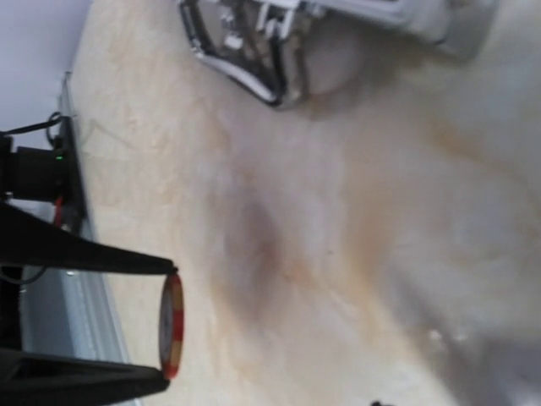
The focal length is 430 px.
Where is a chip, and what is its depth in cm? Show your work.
Pixel: (172, 323)
Endpoints: (171, 275), (171, 379)
Size in the image = 379 - 275 = 104 px
Real size: about 3.7 cm
Depth = focal length * real size / size in the image = 430 * 3.7 / 104 = 15.3 cm
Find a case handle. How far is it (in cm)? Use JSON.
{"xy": [240, 55], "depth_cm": 19.0}
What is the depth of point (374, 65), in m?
0.135
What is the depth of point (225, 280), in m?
0.198
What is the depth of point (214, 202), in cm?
21.0
